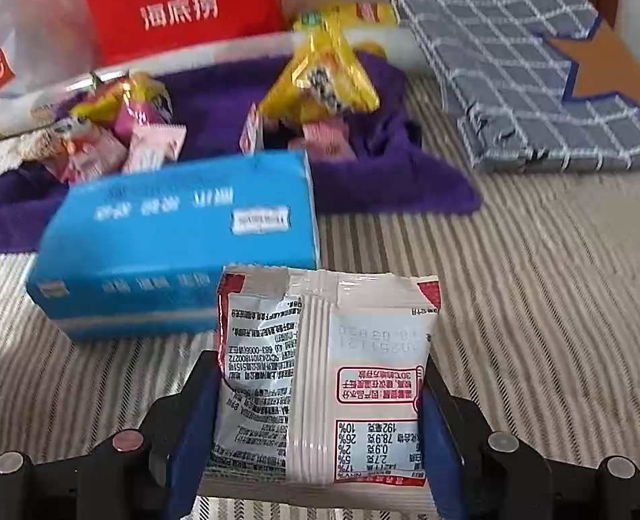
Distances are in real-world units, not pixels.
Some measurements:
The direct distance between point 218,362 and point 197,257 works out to 3 in.
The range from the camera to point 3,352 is 8 in.
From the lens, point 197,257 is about 7 in away.
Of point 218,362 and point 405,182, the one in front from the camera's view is point 218,362.
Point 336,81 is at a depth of 10 in.
